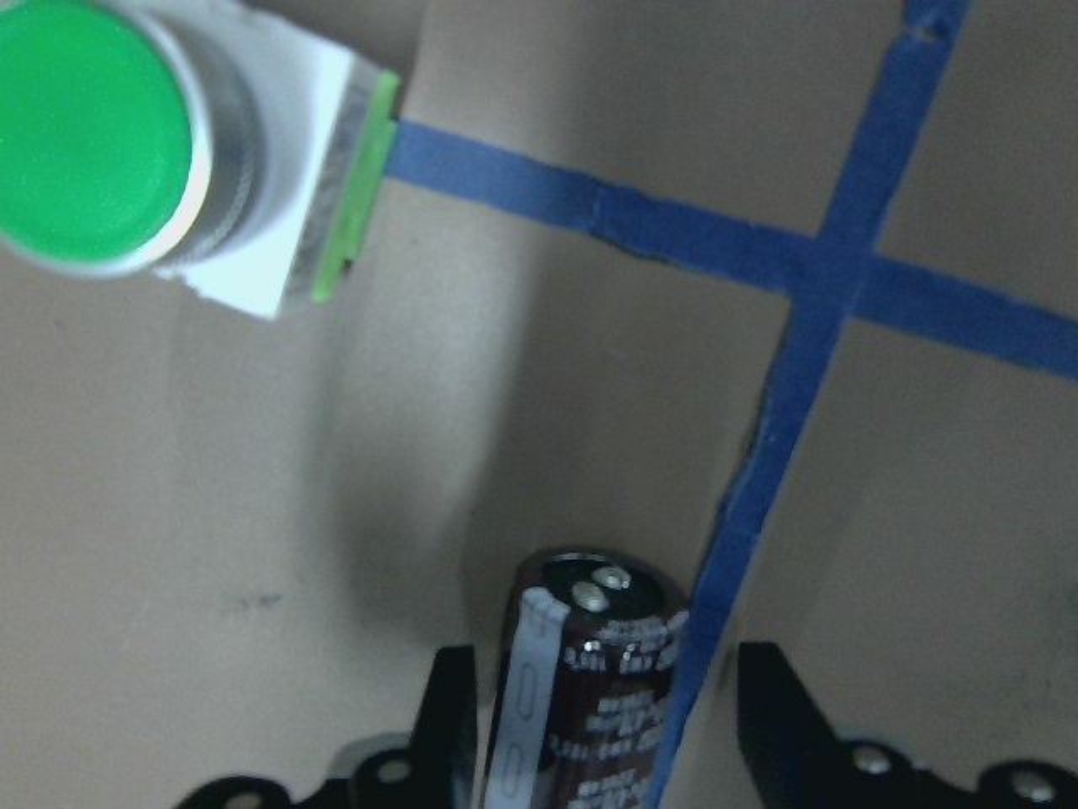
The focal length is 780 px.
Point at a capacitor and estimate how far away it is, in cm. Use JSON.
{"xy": [593, 616], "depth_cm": 12.8}
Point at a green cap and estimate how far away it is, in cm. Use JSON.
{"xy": [95, 122], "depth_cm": 7.4}
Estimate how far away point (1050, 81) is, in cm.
12.5
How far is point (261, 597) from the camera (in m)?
0.156
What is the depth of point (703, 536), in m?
0.149
